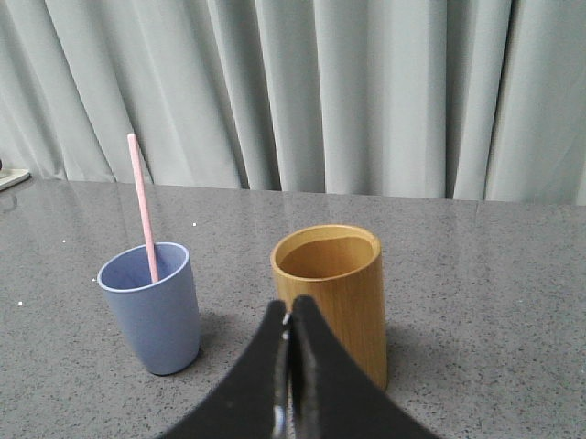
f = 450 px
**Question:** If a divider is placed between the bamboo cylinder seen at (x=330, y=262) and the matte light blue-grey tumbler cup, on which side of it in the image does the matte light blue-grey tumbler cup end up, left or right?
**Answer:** left

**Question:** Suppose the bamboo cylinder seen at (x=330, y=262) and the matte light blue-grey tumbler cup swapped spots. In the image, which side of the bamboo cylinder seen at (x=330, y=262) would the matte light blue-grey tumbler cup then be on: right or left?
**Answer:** right

